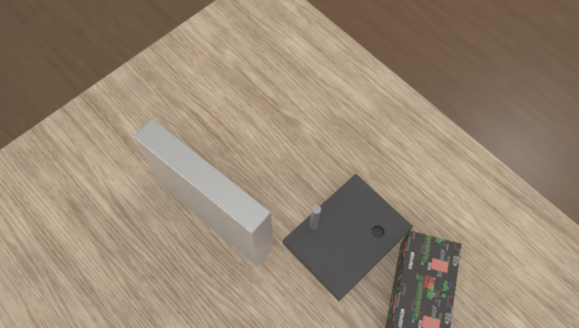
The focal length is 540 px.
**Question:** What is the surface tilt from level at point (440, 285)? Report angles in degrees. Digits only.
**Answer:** 0

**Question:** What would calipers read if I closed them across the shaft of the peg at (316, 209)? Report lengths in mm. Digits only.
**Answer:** 9

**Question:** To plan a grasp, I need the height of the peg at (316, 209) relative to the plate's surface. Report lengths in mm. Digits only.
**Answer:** 54

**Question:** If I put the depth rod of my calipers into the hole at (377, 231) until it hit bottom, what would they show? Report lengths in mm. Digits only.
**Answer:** 8

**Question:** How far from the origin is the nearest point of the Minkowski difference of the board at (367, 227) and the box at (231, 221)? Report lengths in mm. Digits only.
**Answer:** 12

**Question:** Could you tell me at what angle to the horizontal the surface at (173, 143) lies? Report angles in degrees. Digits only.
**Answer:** 0

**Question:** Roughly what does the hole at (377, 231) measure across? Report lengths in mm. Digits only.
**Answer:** 15

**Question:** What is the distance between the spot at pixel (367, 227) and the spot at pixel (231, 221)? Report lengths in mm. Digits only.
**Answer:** 168

